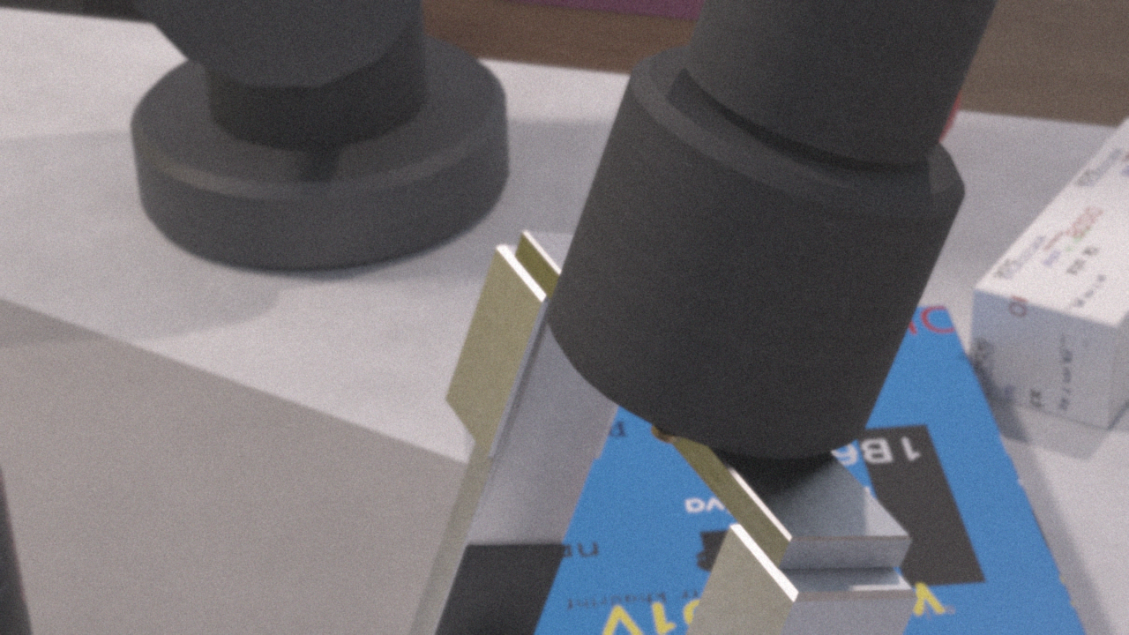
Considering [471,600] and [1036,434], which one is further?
[1036,434]

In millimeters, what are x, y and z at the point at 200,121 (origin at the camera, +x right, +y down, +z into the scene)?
(-131, -71, 848)

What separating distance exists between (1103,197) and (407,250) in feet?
0.784

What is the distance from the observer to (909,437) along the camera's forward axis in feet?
2.284

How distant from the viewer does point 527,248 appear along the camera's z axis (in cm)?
40.9

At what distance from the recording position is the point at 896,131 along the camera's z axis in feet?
1.131

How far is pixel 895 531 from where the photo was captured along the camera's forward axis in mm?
355

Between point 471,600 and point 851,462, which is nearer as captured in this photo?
point 471,600

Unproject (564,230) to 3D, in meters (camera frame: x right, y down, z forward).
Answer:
(0.000, -0.031, 0.843)

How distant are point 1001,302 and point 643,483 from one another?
0.432ft

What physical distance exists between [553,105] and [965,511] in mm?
321

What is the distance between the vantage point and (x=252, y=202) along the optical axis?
0.807 metres

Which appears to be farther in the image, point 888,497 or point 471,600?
point 888,497

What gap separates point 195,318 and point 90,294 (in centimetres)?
4.3

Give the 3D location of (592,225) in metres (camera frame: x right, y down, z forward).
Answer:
(0.004, -0.014, 0.363)

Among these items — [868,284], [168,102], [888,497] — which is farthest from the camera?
[168,102]

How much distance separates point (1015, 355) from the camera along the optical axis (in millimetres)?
731

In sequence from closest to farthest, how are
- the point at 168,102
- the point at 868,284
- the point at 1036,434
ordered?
the point at 868,284
the point at 1036,434
the point at 168,102

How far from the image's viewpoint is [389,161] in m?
0.817

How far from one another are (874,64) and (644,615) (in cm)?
31.4

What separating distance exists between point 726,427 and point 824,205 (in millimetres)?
39

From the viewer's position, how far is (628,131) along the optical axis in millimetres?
355

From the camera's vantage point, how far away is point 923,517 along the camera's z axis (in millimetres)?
662
